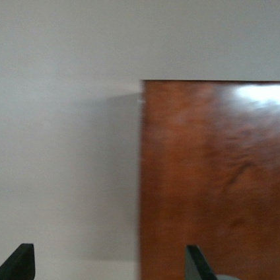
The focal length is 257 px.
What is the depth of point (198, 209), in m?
0.384
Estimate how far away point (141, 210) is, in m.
0.390
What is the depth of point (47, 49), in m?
0.557
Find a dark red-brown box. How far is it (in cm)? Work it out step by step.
Location: (226, 185)
Edge pixels: (231, 275), (234, 81)
Size in the image = sqrt((234 - 231)^2 + (275 - 81)^2) = 194 px
True size: about 29.3 cm
Depth = focal length * true size / size in the image = 257 * 29.3 / 194 = 38.8 cm
